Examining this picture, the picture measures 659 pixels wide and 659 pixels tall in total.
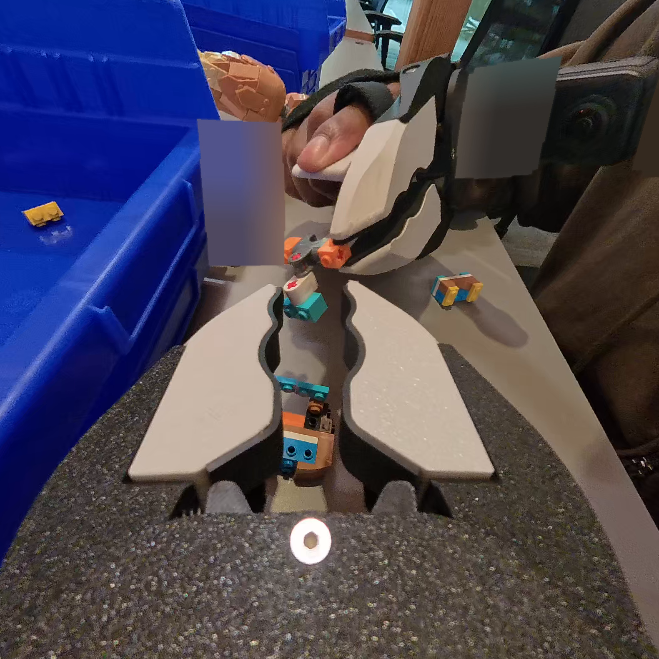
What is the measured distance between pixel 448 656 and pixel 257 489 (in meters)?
0.137

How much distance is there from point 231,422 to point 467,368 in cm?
5.9

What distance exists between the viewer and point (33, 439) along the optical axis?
0.077m

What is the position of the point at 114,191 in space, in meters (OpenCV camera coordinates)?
(-0.138, -0.088, 0.203)

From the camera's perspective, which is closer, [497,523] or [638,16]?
[497,523]

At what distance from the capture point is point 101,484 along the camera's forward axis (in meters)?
0.061

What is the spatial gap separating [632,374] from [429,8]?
1.533 metres

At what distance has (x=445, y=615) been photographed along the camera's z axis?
4.6 centimetres

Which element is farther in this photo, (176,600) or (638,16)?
(638,16)

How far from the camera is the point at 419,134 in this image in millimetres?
146

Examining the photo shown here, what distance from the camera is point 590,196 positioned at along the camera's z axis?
27.6 cm

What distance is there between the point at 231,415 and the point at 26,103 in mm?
223

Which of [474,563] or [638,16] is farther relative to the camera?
[638,16]

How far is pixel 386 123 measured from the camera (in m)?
0.134

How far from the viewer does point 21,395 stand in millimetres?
74

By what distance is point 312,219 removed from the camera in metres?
0.316

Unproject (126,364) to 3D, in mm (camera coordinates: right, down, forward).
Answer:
(-79, 13, 126)

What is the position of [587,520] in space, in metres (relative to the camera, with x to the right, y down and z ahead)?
(0.043, 0.031, 0.060)

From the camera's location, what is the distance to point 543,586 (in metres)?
0.049

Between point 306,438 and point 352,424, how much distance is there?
10.0cm

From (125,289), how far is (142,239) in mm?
20
